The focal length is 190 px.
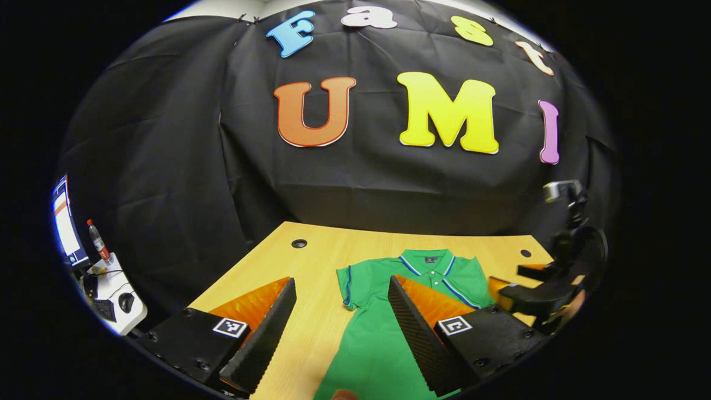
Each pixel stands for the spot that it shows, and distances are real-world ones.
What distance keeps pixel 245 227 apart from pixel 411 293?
31.86 inches

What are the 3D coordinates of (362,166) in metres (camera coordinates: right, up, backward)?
(0.024, 0.124, -0.618)

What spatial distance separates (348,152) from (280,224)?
1.441ft

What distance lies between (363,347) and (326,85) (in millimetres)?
837

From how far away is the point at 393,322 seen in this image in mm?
307

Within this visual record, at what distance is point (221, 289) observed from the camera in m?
0.337

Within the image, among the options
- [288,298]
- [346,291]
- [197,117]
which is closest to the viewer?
[288,298]

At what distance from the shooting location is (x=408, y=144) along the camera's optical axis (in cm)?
56.9

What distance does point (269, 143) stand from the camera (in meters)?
0.635

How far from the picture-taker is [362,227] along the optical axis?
27.30 inches

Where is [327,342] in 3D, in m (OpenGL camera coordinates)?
(-0.047, -0.301, -0.256)

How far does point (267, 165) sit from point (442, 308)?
2.352 ft

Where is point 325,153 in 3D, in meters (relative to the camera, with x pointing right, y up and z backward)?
(-0.100, 0.181, -0.624)

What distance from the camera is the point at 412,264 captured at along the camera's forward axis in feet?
1.604

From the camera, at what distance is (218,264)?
627 mm

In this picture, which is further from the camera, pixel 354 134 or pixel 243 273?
pixel 354 134

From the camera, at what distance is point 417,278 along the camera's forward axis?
0.435 m

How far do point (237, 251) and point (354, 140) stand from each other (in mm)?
719

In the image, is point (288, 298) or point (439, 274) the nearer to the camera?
point (288, 298)

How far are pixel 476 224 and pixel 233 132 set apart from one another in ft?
3.315

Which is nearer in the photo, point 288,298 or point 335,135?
point 288,298

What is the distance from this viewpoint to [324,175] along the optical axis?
642 mm

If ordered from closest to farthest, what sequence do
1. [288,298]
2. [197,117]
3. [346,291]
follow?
[288,298] < [346,291] < [197,117]
